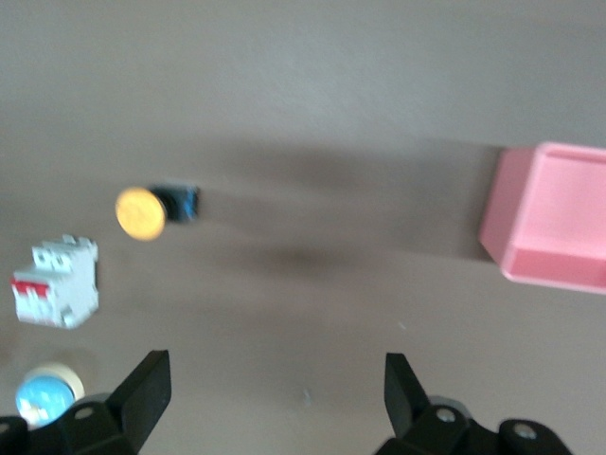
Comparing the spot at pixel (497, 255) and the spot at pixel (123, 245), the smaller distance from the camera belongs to the spot at pixel (497, 255).
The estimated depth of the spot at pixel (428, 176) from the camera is 34.4 cm.
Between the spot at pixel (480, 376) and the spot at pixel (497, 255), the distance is 16.4 cm.
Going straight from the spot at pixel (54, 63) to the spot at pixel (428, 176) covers 35.9 cm.
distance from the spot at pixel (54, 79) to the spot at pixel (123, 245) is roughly 16.6 cm
